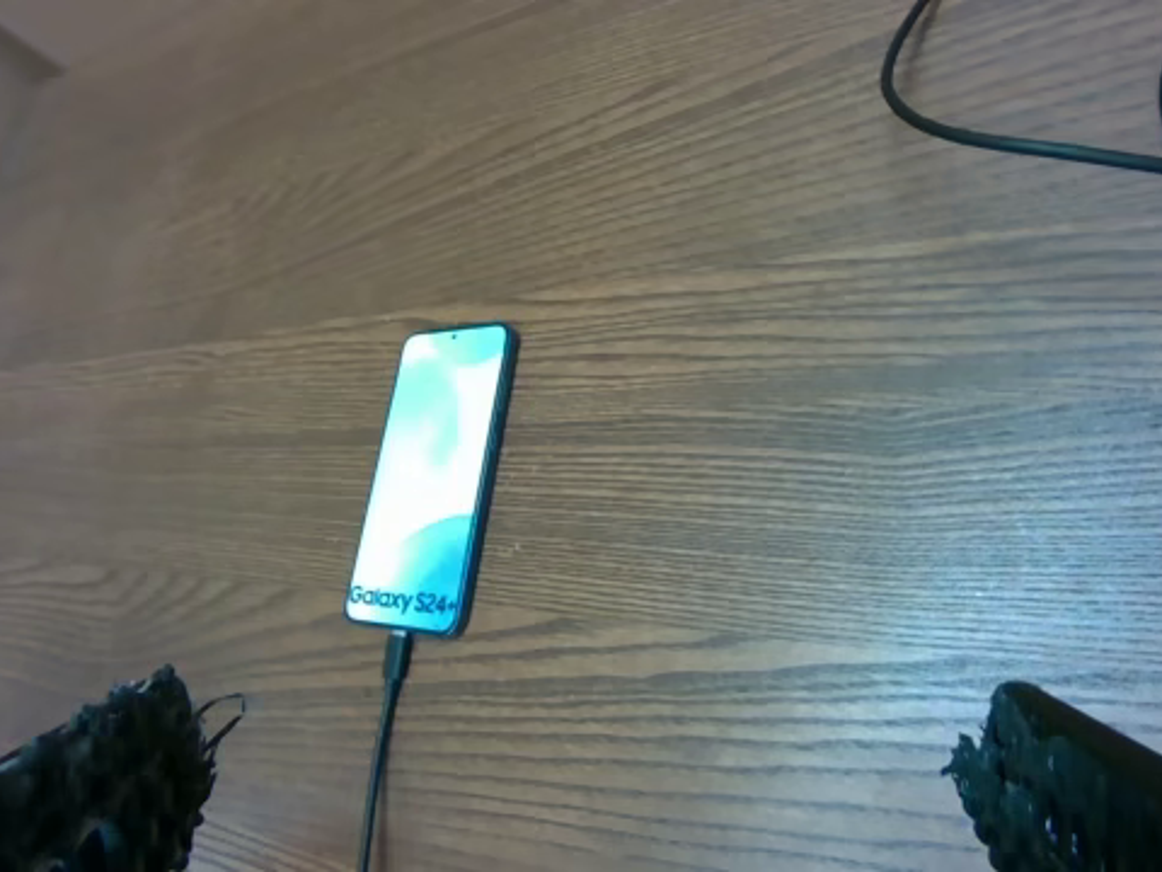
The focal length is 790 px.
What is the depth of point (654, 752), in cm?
30.6
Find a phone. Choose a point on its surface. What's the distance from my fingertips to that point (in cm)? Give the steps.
Where the fingertips would meet: pixel (603, 721), depth ~ 9.5 cm
Phone: pixel (432, 485), depth ~ 39.6 cm
Ahead = object depth - fingertip depth = 39.6 - 9.5 = 30.1 cm
Right of the fingertips ~ -8.7 cm
Down from the fingertips ~ -0.8 cm
Total distance = sqrt(ahead**2 + right**2 + down**2) = sqrt(30.1**2 + (-8.7)**2 + (-0.8)**2) = 31.3 cm
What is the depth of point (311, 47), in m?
0.621
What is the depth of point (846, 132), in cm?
35.3
